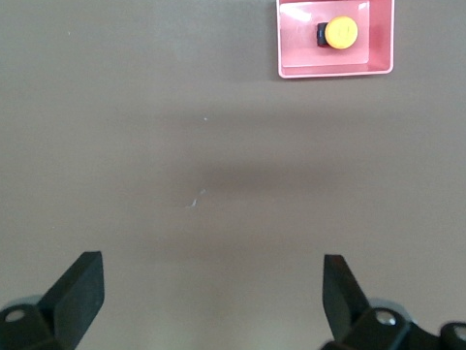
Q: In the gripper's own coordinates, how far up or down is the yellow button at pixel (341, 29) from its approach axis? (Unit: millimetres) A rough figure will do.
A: up: 144 mm
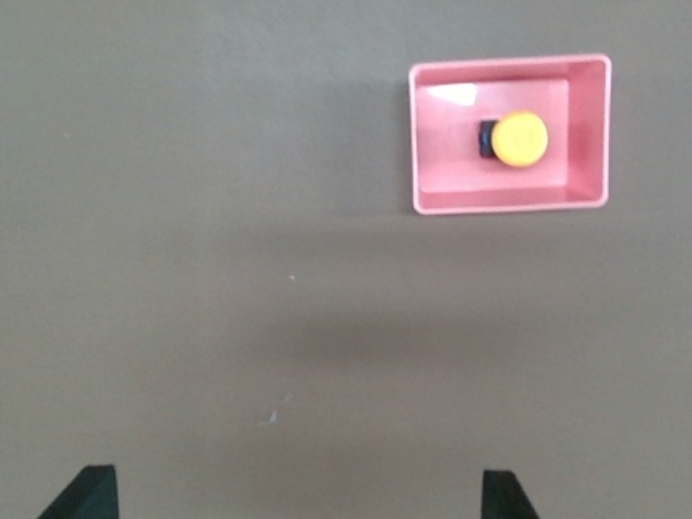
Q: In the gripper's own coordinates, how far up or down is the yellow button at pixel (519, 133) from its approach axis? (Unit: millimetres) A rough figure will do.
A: up: 117 mm
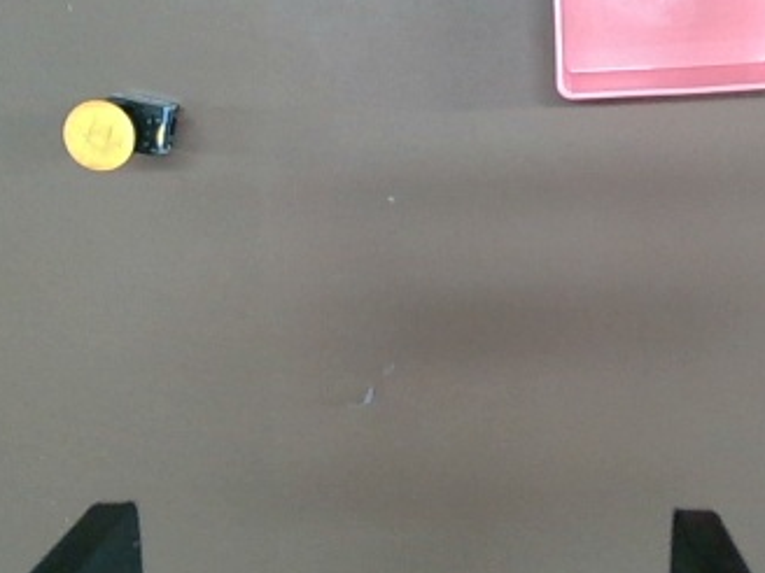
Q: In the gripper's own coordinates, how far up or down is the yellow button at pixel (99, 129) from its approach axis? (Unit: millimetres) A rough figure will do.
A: up: 62 mm
